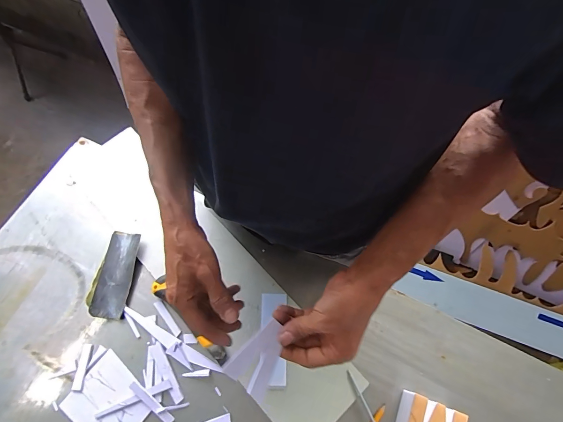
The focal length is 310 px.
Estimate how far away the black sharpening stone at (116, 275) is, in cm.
50.3
